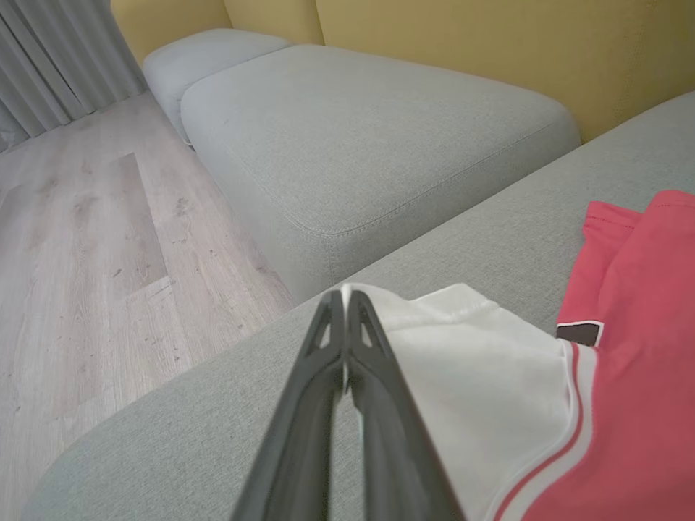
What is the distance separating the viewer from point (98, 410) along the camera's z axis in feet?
2.42

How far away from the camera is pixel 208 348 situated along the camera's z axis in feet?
2.63

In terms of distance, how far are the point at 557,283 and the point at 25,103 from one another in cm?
357.6

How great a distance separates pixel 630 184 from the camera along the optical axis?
368mm

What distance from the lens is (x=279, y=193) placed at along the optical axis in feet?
1.89

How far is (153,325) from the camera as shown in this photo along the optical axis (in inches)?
35.29

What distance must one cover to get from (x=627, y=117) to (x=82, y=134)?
2.96 m

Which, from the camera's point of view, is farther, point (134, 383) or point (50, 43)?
point (50, 43)

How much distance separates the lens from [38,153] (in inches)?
90.27

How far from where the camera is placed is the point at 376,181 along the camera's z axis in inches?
20.57

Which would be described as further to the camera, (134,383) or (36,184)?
(36,184)

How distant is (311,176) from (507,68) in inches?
19.78

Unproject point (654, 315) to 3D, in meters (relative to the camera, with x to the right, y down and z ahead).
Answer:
(0.211, 0.038, 0.234)

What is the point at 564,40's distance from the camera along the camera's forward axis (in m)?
0.62

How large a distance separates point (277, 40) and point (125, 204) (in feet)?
3.00

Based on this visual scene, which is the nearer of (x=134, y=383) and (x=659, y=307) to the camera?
(x=659, y=307)

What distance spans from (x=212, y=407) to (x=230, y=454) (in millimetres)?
50

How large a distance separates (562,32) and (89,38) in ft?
10.54

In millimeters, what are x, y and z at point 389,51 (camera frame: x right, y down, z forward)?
(124, -612, 1047)

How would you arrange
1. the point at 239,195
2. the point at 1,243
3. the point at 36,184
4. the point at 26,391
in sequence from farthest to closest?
1. the point at 36,184
2. the point at 1,243
3. the point at 26,391
4. the point at 239,195

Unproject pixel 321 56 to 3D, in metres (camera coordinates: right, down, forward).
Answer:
(-0.075, -0.599, 1.047)

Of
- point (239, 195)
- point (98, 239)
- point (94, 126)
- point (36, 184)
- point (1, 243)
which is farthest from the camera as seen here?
point (94, 126)

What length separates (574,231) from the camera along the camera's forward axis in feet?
1.09
